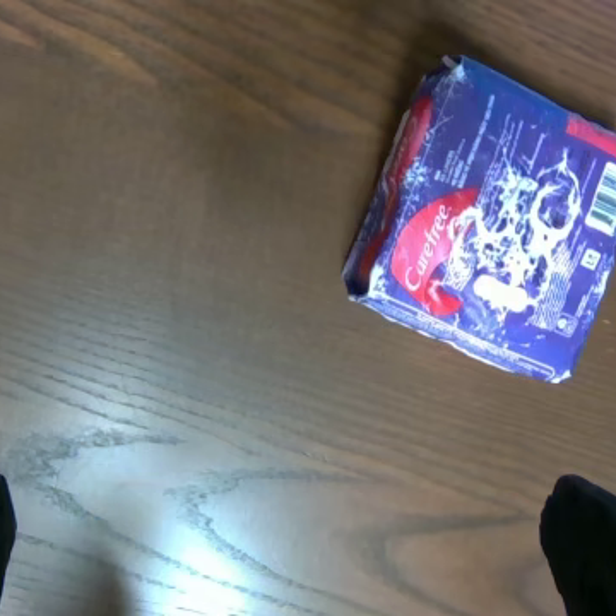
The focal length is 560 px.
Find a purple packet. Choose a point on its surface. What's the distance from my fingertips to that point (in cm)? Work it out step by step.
Where the fingertips would meet: pixel (271, 506), depth: about 9.5 cm
Purple packet: pixel (483, 255), depth: about 26.1 cm
Forward = object depth - fingertip depth = 26.1 - 9.5 = 16.6 cm
Right of the fingertips: about 9.8 cm
Down from the fingertips: about -5.9 cm
Straight-line distance = sqrt(forward^2 + right^2 + down^2) = sqrt(16.6^2 + 9.8^2 + (-5.9)^2) = 20.2 cm
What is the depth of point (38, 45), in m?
0.283
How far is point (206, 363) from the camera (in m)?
0.311
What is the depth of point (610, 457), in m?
0.348
